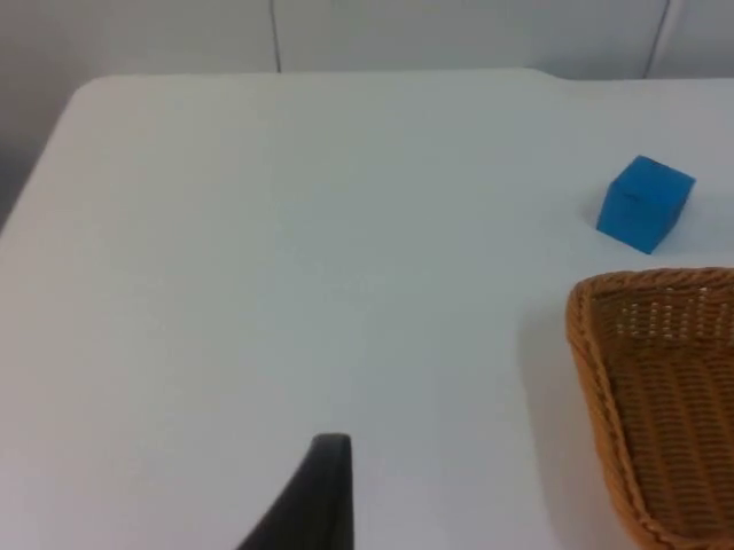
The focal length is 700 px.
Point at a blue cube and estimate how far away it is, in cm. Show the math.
Location: (645, 203)
Endpoints: (625, 242), (662, 164)
Apparent size = sqrt((662 - 625)^2 + (242 - 164)^2) = 86 px
Physical size: about 6.7 cm
Depth = focal length * physical size / apparent size = 700 * 6.7 / 86 = 54.5 cm
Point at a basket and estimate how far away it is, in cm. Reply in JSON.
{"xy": [660, 391], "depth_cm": 46.5}
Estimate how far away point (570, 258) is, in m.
0.564
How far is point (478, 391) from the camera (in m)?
0.480
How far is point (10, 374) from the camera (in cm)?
49.3
